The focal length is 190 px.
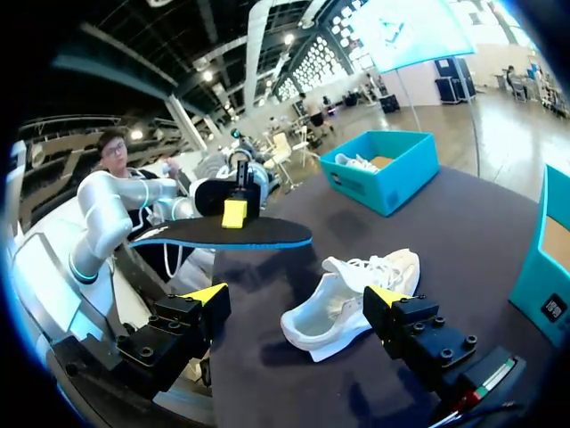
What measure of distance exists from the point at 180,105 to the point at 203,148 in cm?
193.1

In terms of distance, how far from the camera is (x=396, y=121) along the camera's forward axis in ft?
11.81

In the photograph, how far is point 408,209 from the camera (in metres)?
0.47

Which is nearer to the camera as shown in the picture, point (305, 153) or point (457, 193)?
point (457, 193)

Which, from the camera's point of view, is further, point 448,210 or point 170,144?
point 170,144

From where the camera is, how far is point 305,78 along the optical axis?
18.750ft

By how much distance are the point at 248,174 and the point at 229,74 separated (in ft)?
24.71

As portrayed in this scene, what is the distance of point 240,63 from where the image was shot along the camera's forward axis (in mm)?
4818

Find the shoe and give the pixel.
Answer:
(352, 298)

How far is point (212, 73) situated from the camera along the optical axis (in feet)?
14.71

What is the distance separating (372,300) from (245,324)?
1.519ft

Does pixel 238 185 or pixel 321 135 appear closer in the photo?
pixel 238 185

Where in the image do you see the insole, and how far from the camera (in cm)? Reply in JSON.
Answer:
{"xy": [223, 233], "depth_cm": 17.6}

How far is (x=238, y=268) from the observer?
67.6cm

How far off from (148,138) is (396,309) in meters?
8.26

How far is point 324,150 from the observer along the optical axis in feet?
13.58

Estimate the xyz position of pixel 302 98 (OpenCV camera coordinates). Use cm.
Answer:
(18.8, -455.5, 603.8)

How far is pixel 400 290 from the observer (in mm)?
271

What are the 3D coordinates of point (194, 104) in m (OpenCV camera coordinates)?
(-3.926, -4.374, 5.399)
